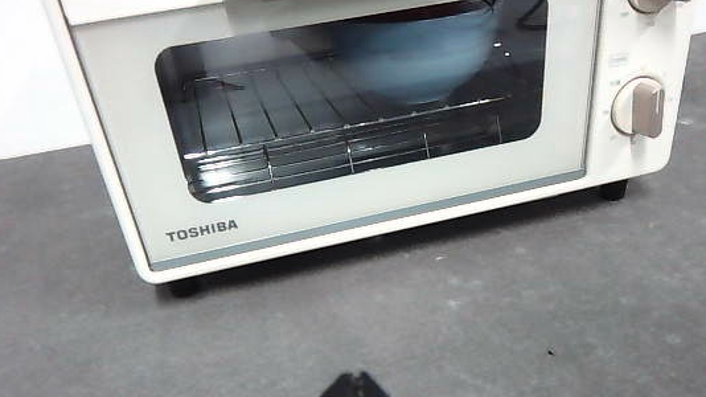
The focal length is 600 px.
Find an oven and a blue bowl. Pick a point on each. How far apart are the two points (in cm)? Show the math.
Oven: at (358, 97), depth ≈ 35.0 cm
Blue bowl: at (413, 53), depth ≈ 34.4 cm
Offset across the image ≈ 3.9 cm
Depth offset = 35.0 - 34.4 = 0.6 cm
Total distance = √(offset across the image² + depth offset²) = √(3.9² + 0.6²) = 3.9 cm
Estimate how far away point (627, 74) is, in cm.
37.6
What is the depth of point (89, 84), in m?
0.311
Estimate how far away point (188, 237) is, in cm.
36.5
